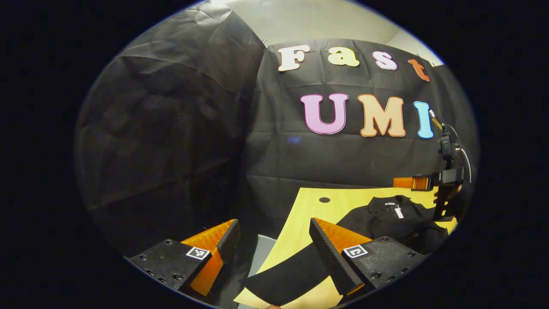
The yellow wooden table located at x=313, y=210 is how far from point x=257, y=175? 57.2 cm.
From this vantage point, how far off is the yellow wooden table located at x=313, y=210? 47.4 cm.
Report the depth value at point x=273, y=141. 91.6 cm.
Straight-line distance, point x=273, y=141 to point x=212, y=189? 54.6 cm.
